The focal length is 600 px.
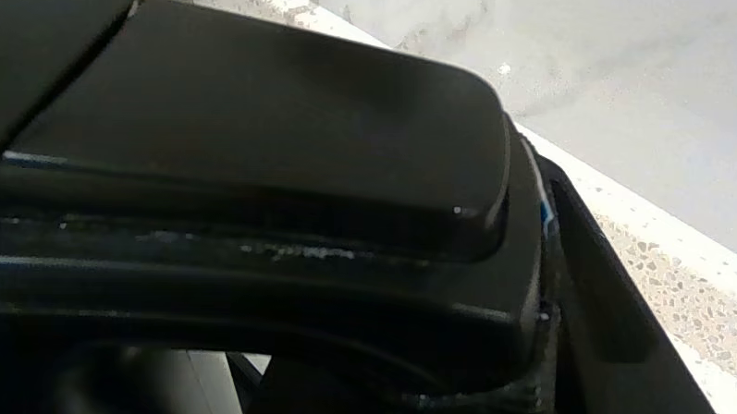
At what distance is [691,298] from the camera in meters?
0.256

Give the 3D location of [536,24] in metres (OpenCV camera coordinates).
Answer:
(0.077, -0.083, 0.264)

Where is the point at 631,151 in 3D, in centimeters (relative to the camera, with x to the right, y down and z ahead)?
(11.8, -2.5, 26.0)

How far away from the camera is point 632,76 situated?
243 mm

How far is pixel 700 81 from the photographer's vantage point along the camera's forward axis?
22.4 centimetres

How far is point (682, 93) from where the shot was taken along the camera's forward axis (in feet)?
0.756

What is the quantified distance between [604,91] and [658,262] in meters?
0.081

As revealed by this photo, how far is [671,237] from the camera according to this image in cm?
25.7

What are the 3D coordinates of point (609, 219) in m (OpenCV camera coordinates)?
(0.113, 0.006, 0.271)

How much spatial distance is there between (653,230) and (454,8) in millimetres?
142

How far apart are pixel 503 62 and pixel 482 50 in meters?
0.013

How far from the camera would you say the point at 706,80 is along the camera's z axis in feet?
0.727

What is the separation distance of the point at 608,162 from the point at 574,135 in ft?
0.066

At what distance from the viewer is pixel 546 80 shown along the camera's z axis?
0.274 metres

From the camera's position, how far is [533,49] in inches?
10.71

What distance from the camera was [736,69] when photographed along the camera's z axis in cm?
21.2
